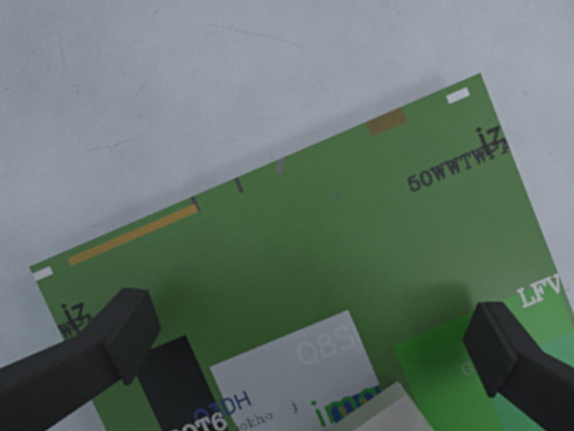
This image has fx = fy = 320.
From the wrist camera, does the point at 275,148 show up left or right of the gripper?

left

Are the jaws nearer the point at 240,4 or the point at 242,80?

point at 242,80

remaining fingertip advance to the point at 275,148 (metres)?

0.044

